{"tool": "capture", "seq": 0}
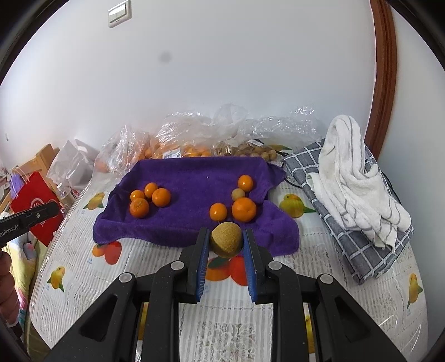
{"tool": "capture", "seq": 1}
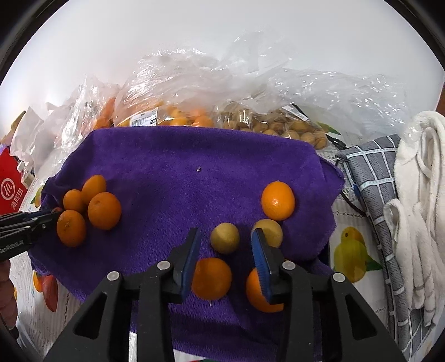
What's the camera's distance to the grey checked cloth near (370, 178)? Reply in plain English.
That's 14.7cm.

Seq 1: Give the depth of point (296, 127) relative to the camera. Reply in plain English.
I'd estimate 20.8cm.

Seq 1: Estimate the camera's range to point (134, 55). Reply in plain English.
Roughly 21.8cm from the viewpoint.

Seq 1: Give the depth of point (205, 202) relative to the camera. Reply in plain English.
Around 17.0cm.

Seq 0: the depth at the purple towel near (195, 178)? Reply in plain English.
Its depth is about 39.6cm.

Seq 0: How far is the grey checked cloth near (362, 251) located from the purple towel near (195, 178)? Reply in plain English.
About 37.3cm apart.

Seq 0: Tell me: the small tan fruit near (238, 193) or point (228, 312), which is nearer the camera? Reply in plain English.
Pretty sure it's point (228, 312).

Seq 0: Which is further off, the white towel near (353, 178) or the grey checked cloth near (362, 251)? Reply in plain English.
The white towel is further away.

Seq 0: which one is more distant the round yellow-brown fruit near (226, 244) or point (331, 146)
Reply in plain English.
The more distant is point (331, 146).

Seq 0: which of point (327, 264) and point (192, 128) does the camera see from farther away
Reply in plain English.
Probably point (192, 128).

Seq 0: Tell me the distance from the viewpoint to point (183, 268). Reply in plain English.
Looks like 7.4cm.

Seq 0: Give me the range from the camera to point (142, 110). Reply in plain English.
46.5cm.

